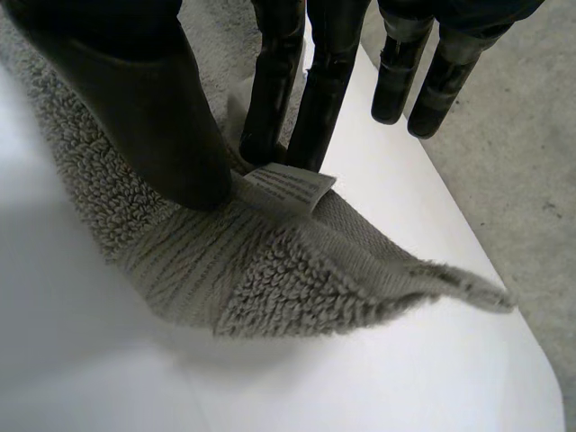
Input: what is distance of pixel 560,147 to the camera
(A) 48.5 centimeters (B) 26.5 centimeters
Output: A
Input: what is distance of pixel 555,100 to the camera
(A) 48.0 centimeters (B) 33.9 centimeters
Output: A
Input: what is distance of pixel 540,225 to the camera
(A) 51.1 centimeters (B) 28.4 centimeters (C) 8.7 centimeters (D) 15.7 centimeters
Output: A
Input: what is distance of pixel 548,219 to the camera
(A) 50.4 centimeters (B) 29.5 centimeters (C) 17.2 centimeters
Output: A
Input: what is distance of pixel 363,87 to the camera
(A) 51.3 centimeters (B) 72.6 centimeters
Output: A
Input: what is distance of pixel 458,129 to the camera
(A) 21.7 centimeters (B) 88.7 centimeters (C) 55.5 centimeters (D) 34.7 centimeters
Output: C
